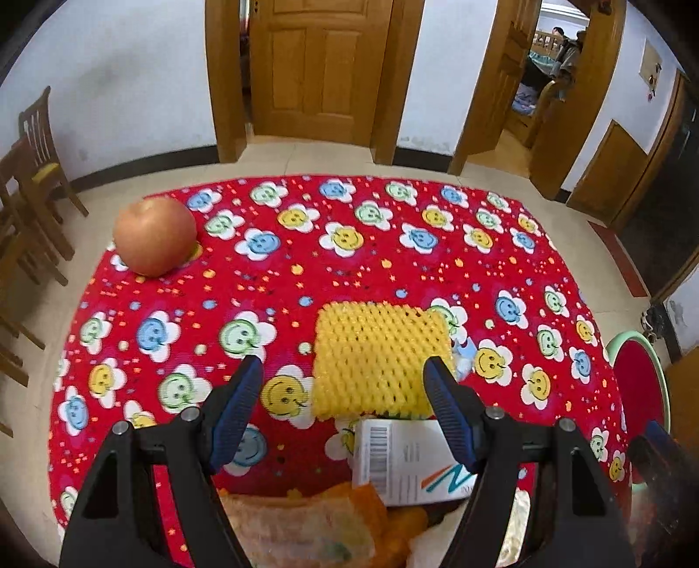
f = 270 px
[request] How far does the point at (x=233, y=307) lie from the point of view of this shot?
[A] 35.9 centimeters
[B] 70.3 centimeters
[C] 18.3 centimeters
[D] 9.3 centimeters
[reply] C
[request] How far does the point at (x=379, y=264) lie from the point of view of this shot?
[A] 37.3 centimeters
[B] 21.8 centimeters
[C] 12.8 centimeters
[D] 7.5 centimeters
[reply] B
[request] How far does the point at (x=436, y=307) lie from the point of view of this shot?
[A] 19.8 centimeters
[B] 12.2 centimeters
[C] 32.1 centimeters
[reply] A
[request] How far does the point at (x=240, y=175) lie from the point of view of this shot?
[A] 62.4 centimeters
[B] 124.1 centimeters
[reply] B
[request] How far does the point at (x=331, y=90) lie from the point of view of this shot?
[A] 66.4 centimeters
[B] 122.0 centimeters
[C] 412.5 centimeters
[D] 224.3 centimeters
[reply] B
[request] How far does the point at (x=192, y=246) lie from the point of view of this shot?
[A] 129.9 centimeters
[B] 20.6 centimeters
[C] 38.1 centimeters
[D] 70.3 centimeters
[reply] B
